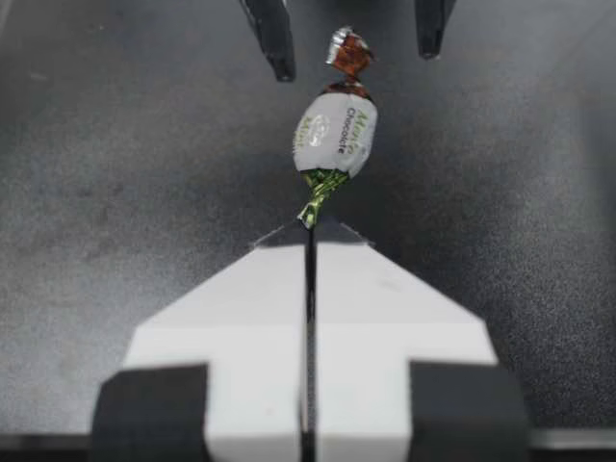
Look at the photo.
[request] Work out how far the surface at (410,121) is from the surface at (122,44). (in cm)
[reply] 24.8 centimetres.
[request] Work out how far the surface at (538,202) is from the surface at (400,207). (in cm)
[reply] 8.4 centimetres.
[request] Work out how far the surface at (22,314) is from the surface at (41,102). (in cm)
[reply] 18.2 centimetres.
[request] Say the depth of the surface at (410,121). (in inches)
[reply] 16.5 inches.
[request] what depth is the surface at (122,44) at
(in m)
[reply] 0.500 metres.
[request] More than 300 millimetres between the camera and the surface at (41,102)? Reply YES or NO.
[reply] YES.
